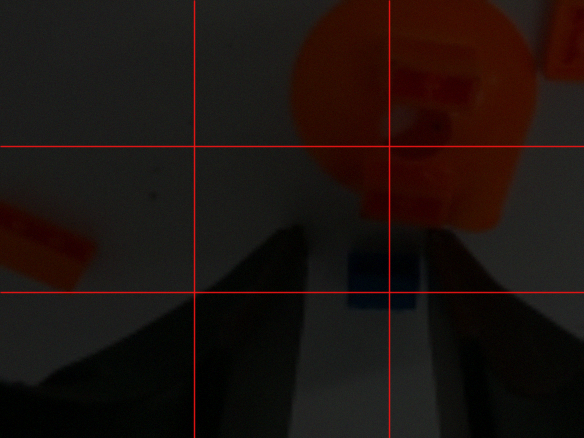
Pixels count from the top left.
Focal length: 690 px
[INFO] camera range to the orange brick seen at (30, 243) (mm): 153
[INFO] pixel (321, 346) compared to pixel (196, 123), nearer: pixel (196, 123)
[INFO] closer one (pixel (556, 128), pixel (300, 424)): pixel (556, 128)
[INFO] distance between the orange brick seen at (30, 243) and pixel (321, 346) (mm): 69
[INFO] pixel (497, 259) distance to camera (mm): 150
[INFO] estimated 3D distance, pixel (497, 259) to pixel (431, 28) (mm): 59
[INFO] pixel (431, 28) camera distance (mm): 115
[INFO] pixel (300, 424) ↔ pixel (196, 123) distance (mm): 93
